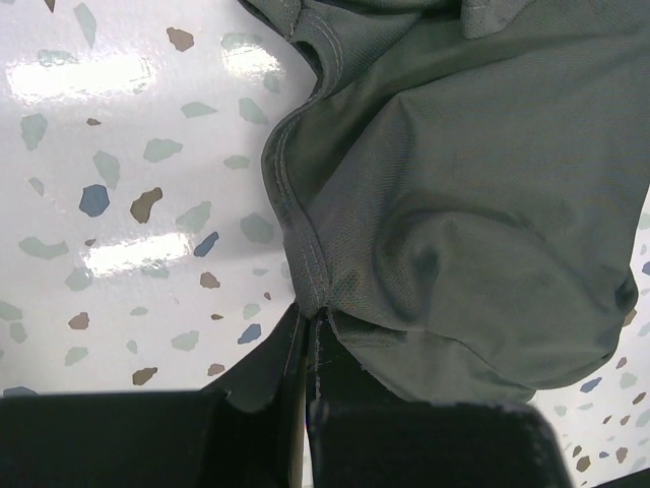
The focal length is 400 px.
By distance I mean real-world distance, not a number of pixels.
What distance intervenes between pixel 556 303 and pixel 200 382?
21.6 cm

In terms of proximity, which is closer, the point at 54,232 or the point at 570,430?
the point at 54,232

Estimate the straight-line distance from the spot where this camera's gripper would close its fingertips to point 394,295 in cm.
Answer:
6.9

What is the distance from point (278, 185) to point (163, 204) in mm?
56

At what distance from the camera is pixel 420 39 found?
0.19 m

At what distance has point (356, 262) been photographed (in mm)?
187

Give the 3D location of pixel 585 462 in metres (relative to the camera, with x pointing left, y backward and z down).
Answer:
(-0.222, -0.342, 0.187)

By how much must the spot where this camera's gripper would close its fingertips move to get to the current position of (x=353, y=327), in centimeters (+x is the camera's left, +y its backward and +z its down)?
(-2.0, -6.2, 1.8)

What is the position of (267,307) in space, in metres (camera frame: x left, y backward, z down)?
(0.035, -0.219, 0.033)

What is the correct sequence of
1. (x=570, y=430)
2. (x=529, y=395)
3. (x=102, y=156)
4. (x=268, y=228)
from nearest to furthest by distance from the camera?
(x=102, y=156)
(x=268, y=228)
(x=529, y=395)
(x=570, y=430)

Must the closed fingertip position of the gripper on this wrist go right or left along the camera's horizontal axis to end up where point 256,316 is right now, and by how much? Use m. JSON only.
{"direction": "left", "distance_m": 0.033}

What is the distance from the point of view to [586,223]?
0.768ft

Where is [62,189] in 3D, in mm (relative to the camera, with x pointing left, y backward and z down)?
(121, -175, -26)

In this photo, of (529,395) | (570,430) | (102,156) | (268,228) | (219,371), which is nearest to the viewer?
(102,156)

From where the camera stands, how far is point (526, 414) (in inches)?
1.29

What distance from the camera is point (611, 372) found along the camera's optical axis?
1.012 feet

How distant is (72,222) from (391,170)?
152 millimetres

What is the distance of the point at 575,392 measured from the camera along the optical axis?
30.6 centimetres

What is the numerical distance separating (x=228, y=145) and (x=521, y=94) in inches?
5.95

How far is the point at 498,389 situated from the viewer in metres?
0.26

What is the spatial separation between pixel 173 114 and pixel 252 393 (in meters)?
0.15

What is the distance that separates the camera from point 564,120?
0.21m

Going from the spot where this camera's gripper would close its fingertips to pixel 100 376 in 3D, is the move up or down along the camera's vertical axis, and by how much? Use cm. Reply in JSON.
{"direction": "down", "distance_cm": 4.5}

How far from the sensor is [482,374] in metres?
0.25

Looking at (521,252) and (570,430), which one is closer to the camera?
(521,252)

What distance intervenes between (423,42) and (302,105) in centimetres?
6.6
